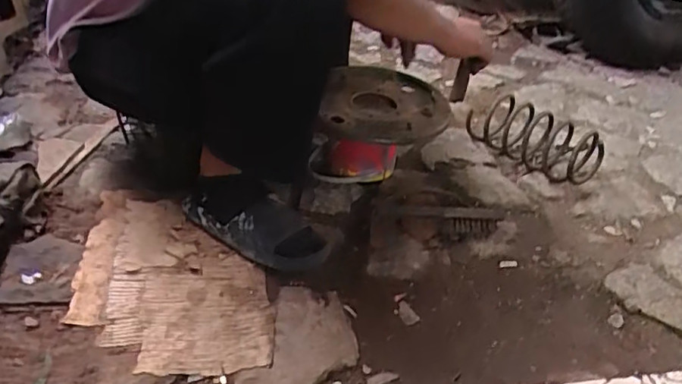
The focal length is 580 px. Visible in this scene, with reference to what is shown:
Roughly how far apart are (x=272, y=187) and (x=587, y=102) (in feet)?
3.220

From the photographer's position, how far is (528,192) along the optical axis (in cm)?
119.5

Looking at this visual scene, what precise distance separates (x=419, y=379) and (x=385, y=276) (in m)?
0.205

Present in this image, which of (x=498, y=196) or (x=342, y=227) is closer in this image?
(x=342, y=227)

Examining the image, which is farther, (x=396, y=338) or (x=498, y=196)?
(x=498, y=196)

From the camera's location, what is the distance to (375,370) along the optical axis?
2.743 feet

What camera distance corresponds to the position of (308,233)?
96.5cm

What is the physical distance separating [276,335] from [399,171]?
20.04 inches

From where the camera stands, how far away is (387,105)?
3.633 feet

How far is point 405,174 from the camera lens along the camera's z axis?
1.213m

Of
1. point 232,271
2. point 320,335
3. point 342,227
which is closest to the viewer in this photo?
point 320,335

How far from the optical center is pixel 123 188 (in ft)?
3.530

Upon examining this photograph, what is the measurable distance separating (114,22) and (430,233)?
24.57 inches

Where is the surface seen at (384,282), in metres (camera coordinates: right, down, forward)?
(0.073, 0.153, 0.972)

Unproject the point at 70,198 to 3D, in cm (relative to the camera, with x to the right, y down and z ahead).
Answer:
(-49.7, 1.2, 105.8)

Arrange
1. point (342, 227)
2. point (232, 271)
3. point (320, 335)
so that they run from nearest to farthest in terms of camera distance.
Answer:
1. point (320, 335)
2. point (232, 271)
3. point (342, 227)

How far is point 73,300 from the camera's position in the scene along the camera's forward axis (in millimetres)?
866

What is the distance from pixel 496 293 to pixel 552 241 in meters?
0.178

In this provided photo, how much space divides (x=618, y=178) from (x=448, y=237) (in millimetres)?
468

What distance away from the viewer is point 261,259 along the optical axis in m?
0.946

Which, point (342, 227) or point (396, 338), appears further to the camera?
point (342, 227)

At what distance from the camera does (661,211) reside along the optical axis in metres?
1.169

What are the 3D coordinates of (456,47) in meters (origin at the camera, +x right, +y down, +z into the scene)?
(0.187, -0.233, 0.932)
